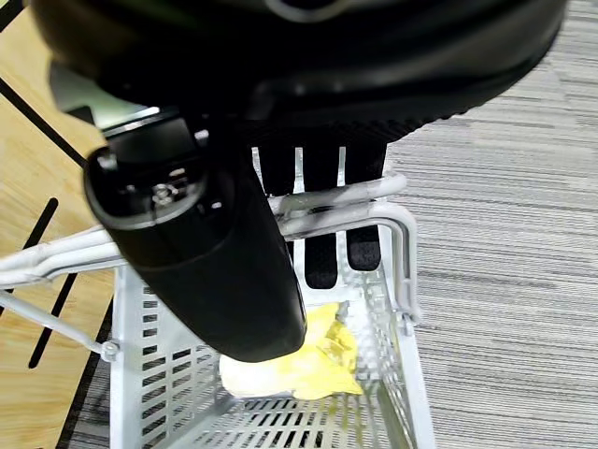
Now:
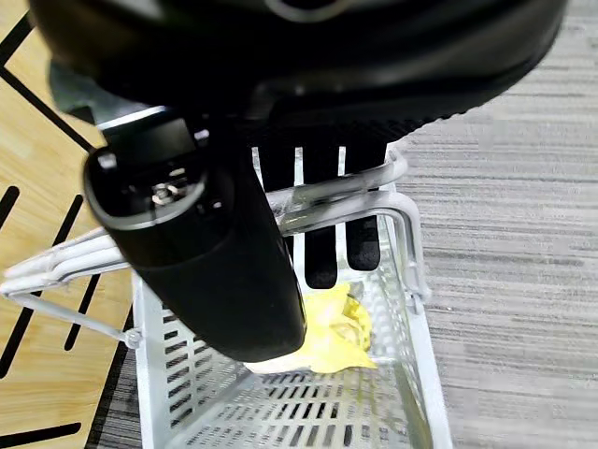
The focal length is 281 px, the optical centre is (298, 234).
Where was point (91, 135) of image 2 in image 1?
[71, 137]
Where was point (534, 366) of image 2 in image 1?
[513, 386]
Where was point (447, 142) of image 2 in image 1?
[430, 164]
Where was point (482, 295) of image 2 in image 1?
[464, 315]
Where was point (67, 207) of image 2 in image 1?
[41, 212]
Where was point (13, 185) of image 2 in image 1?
out of view
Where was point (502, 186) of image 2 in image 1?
[481, 209]
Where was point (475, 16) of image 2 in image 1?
on the gripper
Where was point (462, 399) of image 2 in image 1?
[445, 421]
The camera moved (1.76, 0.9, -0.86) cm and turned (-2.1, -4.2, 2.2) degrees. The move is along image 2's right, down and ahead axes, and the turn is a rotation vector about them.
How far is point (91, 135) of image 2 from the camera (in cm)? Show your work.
Match in image 1: (71, 137)
Lens distortion: small
With the camera's turn undone = (71, 137) rotated by (2.1, 4.2, -2.2) degrees = (97, 139)
Parallax in x = 97 − 91 = 6 px, too small to triangulate
Depth ≈ 49.3 cm
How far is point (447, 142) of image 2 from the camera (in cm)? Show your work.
Match in image 1: (430, 164)
Lens distortion: small
With the camera's turn undone = (430, 164) rotated by (2.1, 4.2, -2.2) degrees = (454, 144)
Parallax in x = 454 − 447 = 7 px, too small to triangulate
Depth ≈ 74.8 cm
